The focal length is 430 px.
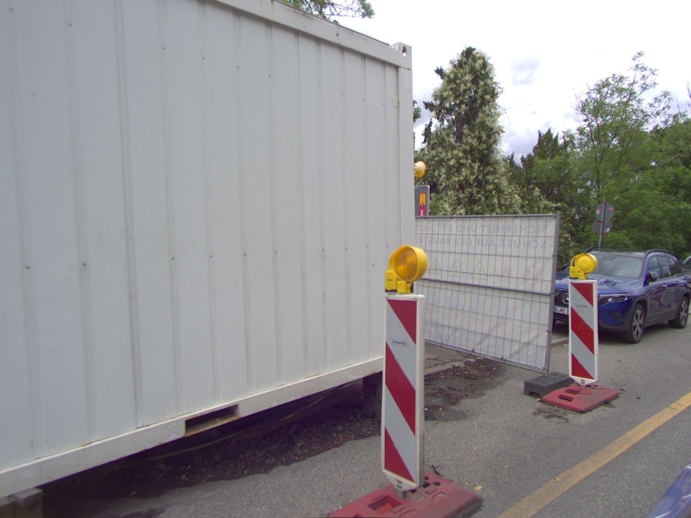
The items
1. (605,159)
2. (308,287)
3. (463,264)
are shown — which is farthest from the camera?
(605,159)

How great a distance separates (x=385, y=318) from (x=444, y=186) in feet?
33.2

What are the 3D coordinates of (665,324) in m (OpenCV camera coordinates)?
(7.10, 1.41, 9.31)

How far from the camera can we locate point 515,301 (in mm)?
5274

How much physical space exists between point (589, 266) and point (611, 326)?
275 centimetres

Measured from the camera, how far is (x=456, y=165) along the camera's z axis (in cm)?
1501

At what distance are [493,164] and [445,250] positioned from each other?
10196 mm

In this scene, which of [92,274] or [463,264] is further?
[463,264]

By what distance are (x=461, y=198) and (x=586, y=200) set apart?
8069mm

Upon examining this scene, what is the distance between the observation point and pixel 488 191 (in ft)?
48.0

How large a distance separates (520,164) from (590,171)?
17.2ft

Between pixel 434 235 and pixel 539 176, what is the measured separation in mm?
17067

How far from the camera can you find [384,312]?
6.97m

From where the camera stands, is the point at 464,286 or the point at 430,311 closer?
the point at 464,286

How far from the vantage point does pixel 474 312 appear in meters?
5.73

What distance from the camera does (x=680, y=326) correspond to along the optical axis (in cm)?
919

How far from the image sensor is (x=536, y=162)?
21487 millimetres

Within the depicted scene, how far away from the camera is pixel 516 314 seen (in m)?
5.26

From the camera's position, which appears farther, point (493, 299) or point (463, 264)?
point (463, 264)

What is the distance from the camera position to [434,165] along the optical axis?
15.8 m

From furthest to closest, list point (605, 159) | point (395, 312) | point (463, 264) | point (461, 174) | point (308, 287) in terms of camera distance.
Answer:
point (605, 159) → point (461, 174) → point (395, 312) → point (463, 264) → point (308, 287)

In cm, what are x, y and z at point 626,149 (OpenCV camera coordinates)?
(1172, -437, 1748)

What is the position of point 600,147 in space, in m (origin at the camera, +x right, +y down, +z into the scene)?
(11.36, -4.74, 18.67)
